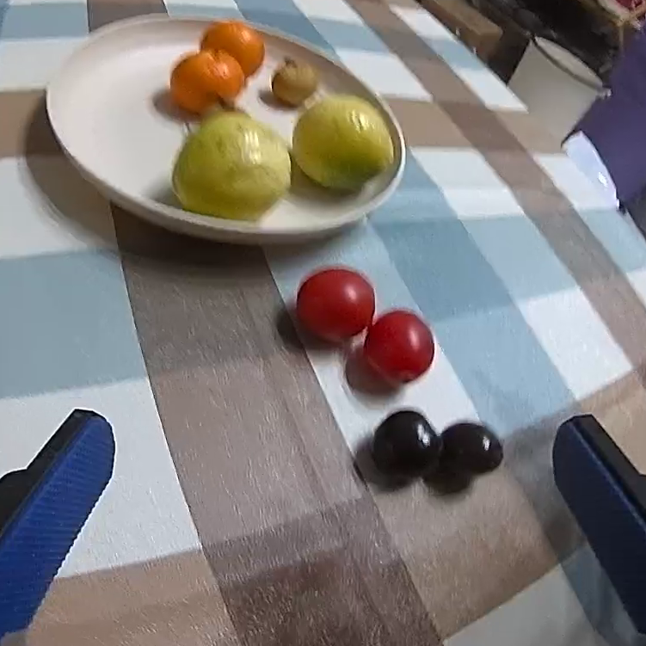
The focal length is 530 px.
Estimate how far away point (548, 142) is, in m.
0.44
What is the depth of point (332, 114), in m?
0.25
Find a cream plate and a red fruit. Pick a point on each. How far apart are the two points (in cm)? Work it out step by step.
Cream plate: pixel (115, 121), depth ≈ 25.9 cm
Red fruit: pixel (335, 304), depth ≈ 20.4 cm
Difference in the image plane ≈ 14.8 cm
Depth difference = 25.9 - 20.4 = 5.5 cm
Straight-line distance = √(difference in the image plane² + depth difference²) = √(14.8² + 5.5²) = 15.8 cm
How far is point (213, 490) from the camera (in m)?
0.16
